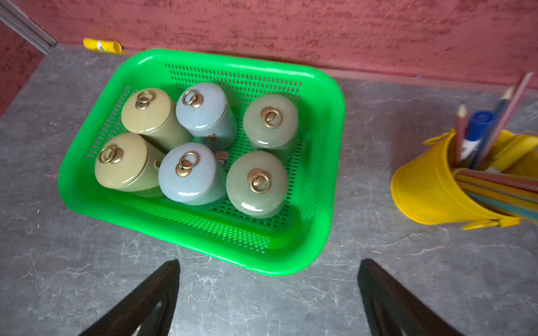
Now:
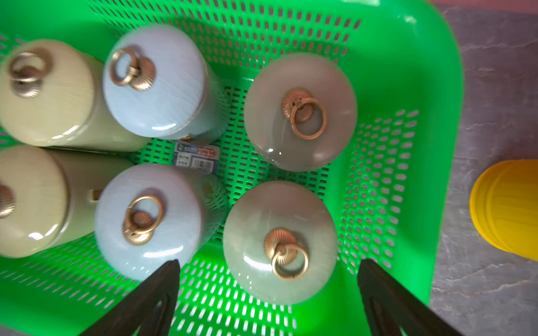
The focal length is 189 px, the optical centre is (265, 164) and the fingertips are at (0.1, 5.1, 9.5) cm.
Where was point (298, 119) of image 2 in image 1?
[267, 119]
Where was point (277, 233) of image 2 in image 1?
[255, 170]
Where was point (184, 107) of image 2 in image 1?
[214, 116]
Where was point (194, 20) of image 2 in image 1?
[222, 82]
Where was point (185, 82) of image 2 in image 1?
[216, 105]
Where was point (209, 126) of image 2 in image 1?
[225, 133]
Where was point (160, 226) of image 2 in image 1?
[195, 167]
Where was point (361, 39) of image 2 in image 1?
[304, 90]
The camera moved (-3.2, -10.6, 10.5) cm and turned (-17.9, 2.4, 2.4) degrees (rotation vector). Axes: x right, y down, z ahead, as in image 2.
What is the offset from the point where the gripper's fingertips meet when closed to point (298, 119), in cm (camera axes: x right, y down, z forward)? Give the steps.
Match in image 1: (267, 119)
Lens distortion: small
Corrected for the turn = (267, 119) rotated by (17.9, -2.4, -2.4) degrees = (255, 49)
Disparity in y = 49 - 119 = -70 px
Pixels from centre = 49 - 164 = -115 px
Depth = (focal length * move down - pixels from centre * move ahead) / disparity = (189 * (-10.6) - (-115) * 10.5) / (-70) = (-2003.4 - (-1207.5)) / (-70) = -795.9 / (-70) = 11.4 cm
Right of the camera: about 2.0 cm
Down from the camera: about -2.5 cm
From the fingertips = (right, down, depth) - fingertips = (2.0, -2.5, 11.4) - (0.1, 5.1, 9.5) = (1.9, -7.6, 1.9) cm
Between the fingers? no
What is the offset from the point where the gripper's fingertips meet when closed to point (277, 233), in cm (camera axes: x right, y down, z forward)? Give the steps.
Match in image 1: (255, 170)
Lens distortion: small
Corrected for the turn = (255, 170) rotated by (17.9, -2.4, -2.4) degrees = (245, 110)
Disparity in y = 110 - 233 = -123 px
Pixels from centre = 110 - 164 = -54 px
Depth = (focal length * move down - pixels from centre * move ahead) / disparity = (189 * (-10.6) - (-54) * 10.5) / (-123) = (-2003.4 - (-567)) / (-123) = -1436.4 / (-123) = 11.7 cm
Right of the camera: about 0.8 cm
Down from the camera: about 3.9 cm
From the fingertips = (right, down, depth) - fingertips = (0.8, 3.9, 11.7) - (0.1, 5.1, 9.5) = (0.7, -1.2, 2.2) cm
Between the fingers? no
